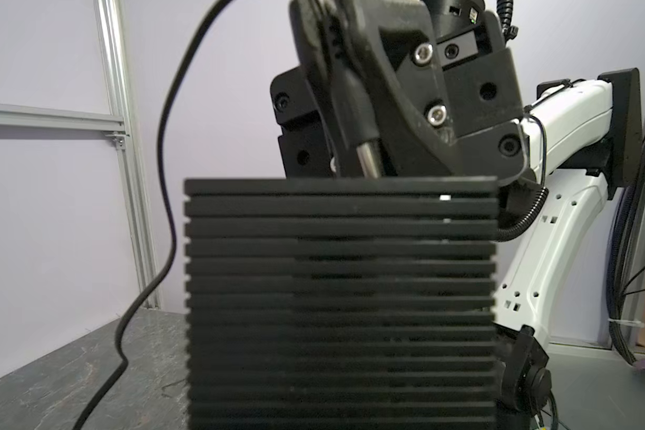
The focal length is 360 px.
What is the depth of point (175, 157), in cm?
81.6
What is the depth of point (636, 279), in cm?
60.0
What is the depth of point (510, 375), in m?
0.353
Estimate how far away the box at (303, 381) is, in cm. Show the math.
Real size ≈ 5.8 cm
Edges: (187, 382), (495, 380)
Size in pixels = sqrt((495 - 187)^2 + (382 - 380)^2) = 308 px
Depth = focal length * real size / size in pixels = 360 * 5.8 / 308 = 6.8 cm
